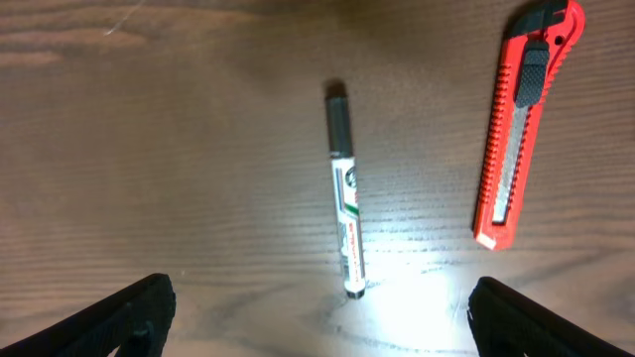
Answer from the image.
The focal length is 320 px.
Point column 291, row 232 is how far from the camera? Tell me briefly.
22.8 cm, roughly.
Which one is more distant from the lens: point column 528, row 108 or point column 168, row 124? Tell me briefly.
Point column 168, row 124, I'd say.
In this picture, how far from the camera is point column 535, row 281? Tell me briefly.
22.2 cm or so.
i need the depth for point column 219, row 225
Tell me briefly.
23.2 cm from the camera.
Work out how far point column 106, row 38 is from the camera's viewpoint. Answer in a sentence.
It's about 20.4 cm away.
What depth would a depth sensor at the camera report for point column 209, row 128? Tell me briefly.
21.4 cm.
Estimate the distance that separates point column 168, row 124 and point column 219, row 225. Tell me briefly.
Roughly 7.8 cm.
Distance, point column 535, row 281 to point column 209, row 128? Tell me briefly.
~24.7 cm
